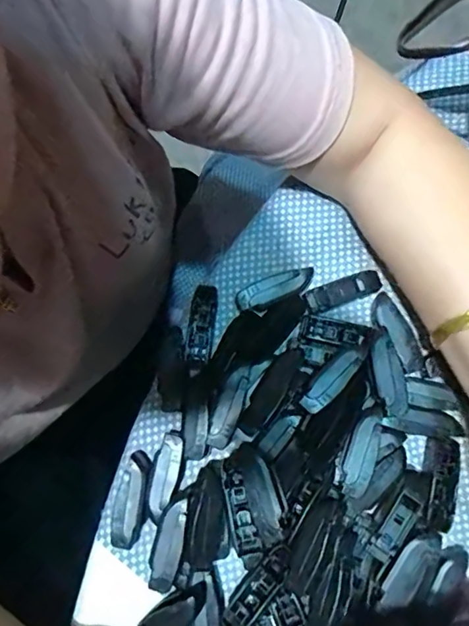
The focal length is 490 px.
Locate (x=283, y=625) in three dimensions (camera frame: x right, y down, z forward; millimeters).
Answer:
(29, 187, 294)

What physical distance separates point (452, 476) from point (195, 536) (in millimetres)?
164

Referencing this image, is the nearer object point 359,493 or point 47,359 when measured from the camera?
point 359,493

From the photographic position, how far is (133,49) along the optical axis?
0.705ft

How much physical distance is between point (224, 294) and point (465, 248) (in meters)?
0.155

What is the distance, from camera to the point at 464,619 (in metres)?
0.308

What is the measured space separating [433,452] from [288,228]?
179 mm

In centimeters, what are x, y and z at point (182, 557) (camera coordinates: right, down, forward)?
(-3.0, 14.2, 28.6)

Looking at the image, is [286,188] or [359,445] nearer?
[359,445]

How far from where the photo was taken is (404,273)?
29.2cm

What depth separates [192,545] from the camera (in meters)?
0.288

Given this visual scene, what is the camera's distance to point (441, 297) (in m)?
0.268

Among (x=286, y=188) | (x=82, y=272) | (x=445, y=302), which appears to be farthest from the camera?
(x=286, y=188)

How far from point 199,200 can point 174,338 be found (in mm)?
284

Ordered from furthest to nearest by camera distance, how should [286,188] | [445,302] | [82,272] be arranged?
[286,188] → [82,272] → [445,302]

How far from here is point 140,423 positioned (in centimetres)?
32.8

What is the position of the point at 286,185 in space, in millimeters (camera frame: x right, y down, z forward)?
(38, -93, 358)

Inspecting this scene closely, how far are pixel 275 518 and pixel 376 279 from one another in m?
0.170

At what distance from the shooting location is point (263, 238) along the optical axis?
0.350 metres

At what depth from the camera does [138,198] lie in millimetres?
292

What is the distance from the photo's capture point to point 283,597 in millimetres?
298

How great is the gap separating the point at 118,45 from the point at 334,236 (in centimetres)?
19.3

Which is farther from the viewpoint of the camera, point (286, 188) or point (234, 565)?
point (286, 188)
